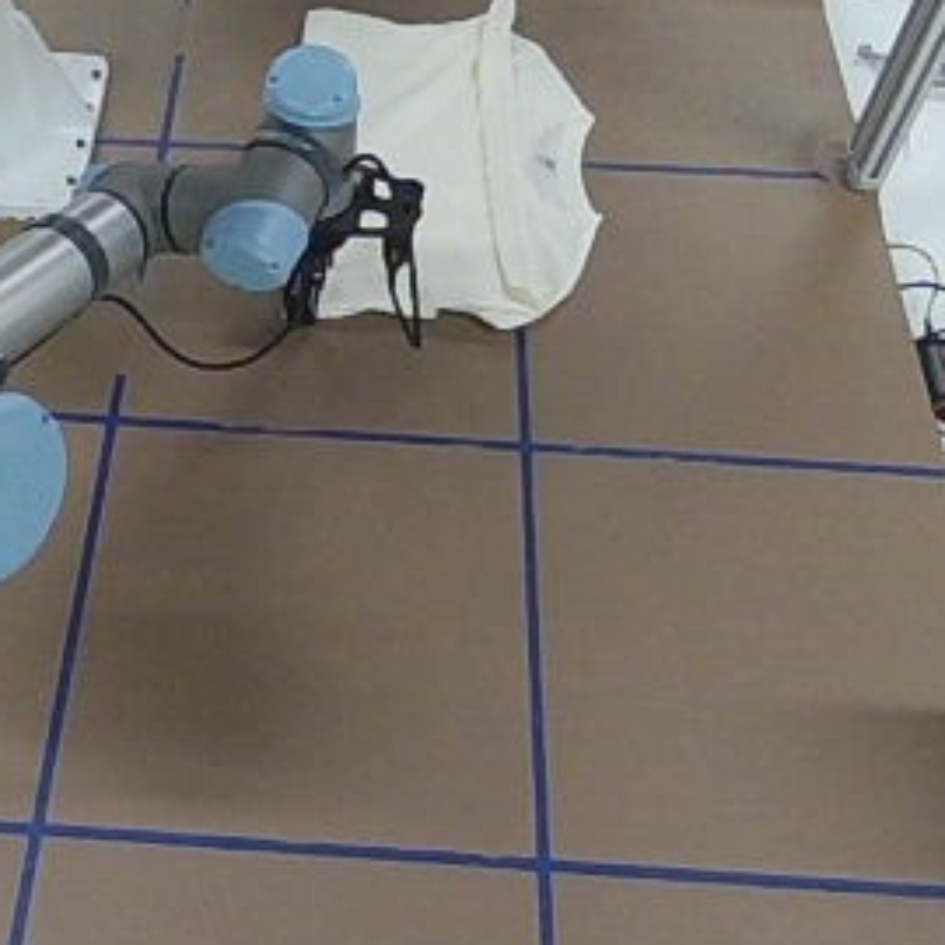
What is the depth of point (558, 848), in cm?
101.0
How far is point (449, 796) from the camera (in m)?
1.035
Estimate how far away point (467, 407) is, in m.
1.263
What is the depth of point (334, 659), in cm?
110.2
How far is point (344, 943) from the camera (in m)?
0.972
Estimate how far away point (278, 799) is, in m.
1.031
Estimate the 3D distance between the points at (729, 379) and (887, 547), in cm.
22.3
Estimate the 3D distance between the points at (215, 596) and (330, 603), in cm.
10.2
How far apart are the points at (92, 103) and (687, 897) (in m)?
1.047
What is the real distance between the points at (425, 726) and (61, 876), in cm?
31.4
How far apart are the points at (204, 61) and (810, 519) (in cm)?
87.5
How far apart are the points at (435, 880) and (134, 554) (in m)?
0.385
